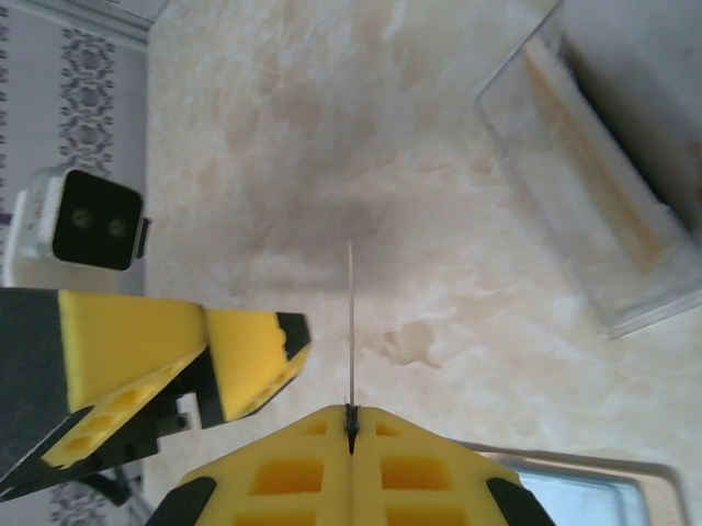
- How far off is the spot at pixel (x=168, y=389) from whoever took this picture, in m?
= 0.216
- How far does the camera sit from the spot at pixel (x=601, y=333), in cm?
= 18.2
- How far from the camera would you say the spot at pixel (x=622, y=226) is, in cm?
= 17.4
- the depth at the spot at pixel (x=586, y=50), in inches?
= 5.3
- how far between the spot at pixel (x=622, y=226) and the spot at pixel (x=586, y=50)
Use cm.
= 7.4
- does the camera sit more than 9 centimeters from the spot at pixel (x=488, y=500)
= No
